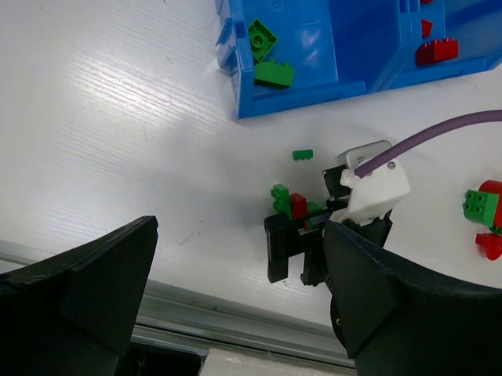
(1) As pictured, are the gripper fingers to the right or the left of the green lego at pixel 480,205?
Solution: left
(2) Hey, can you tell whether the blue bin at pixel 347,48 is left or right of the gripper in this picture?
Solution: right
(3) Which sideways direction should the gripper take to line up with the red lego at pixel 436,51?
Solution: right
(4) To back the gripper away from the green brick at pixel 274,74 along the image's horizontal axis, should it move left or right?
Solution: left
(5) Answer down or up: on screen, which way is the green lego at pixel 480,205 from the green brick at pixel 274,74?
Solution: down
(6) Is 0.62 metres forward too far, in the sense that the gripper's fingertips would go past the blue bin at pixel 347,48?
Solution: Yes
